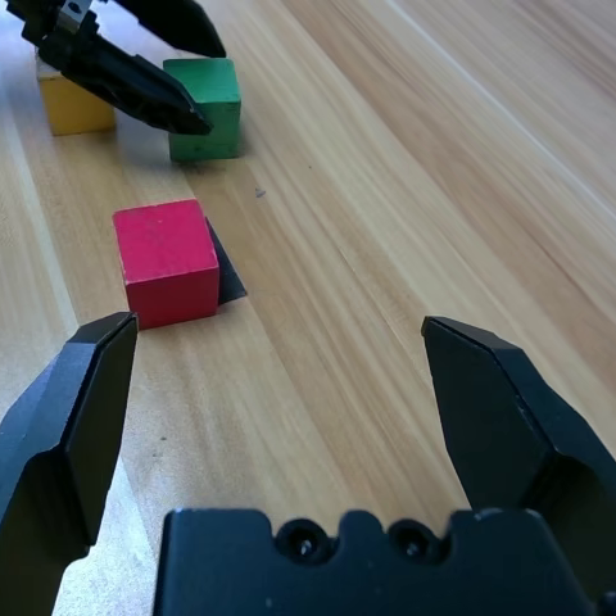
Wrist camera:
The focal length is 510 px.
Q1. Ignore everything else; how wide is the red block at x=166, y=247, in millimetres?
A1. 38

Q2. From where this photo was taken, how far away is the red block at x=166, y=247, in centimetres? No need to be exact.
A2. 21

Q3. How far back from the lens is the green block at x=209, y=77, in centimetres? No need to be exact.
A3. 28

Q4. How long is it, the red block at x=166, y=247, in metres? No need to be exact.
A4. 0.05

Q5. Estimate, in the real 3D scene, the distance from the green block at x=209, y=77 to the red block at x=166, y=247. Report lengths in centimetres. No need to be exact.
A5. 12

